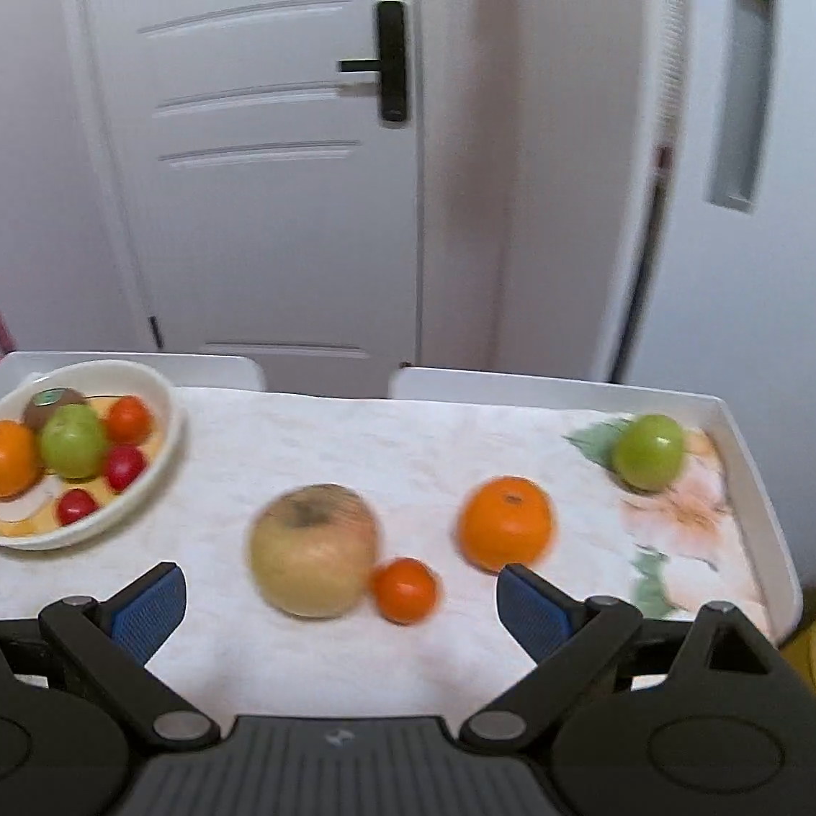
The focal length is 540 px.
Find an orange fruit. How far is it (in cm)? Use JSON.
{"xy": [508, 515], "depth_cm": 28.3}
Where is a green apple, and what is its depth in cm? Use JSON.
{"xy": [72, 440], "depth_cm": 34.0}
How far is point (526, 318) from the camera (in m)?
0.82
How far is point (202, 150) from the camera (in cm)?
109.4
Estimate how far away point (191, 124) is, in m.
1.05
